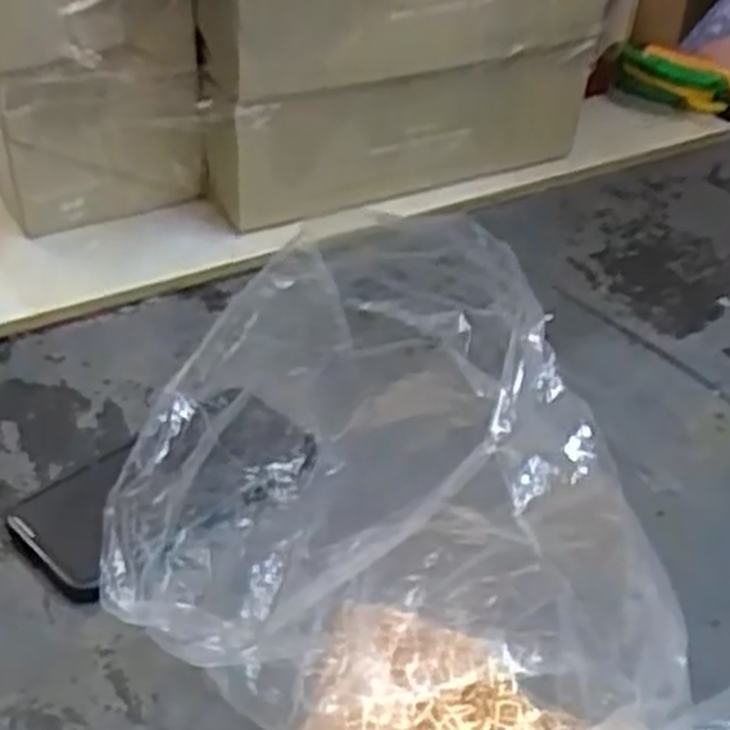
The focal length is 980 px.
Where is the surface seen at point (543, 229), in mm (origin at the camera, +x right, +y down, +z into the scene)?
(132, -101, 774)

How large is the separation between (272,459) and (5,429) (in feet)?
0.930

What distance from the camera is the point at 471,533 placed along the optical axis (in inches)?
10.46

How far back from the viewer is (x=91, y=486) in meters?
0.526

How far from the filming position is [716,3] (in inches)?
37.12

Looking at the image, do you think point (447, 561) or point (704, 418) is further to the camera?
point (704, 418)

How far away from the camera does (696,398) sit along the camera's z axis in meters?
0.622

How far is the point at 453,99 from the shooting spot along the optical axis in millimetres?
758

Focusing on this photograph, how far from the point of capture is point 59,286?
2.244ft

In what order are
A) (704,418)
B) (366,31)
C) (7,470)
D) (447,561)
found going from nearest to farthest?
(447,561), (7,470), (704,418), (366,31)

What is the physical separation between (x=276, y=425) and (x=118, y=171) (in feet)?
1.437

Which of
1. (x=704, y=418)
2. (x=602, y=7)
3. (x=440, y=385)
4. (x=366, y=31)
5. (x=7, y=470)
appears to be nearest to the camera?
(x=440, y=385)

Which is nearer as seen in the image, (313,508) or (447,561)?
(447,561)

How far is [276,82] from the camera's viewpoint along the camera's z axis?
2.199 ft

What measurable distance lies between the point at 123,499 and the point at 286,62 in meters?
0.436

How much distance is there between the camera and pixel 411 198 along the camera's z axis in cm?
79.1

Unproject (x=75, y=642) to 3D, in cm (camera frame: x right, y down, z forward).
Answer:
(-14.0, 13.4, 45.1)

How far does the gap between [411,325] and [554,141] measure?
53.5 cm

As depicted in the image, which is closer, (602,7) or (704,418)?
(704,418)

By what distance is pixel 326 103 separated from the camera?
2.317 feet

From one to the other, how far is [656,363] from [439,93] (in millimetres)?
257

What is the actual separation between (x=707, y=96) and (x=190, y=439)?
74.7 cm

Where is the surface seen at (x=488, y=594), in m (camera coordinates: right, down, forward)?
(0.035, 0.067, 0.285)
